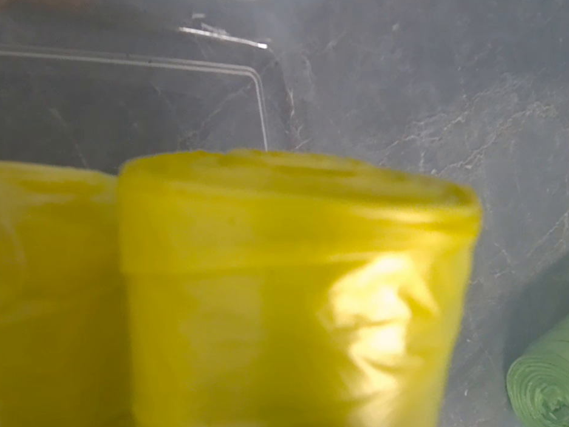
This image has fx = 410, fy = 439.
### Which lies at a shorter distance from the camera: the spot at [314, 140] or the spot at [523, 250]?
The spot at [314, 140]

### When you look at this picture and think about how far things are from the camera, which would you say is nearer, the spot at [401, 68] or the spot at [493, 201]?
The spot at [401, 68]

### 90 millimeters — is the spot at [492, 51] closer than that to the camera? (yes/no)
No

